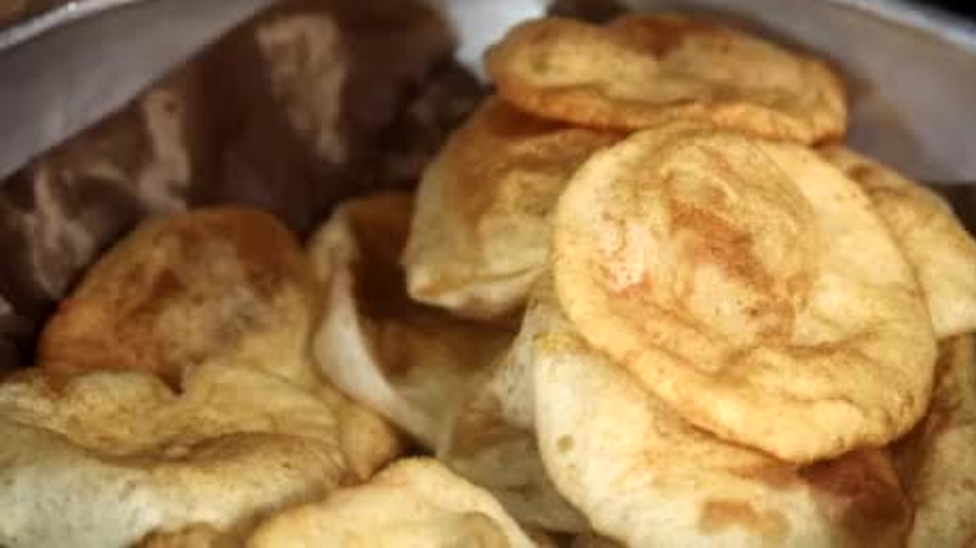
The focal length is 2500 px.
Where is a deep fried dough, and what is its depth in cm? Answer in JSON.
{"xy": [746, 290], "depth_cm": 71.6}
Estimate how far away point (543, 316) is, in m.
0.726
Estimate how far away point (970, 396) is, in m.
0.736
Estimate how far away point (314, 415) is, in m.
0.770
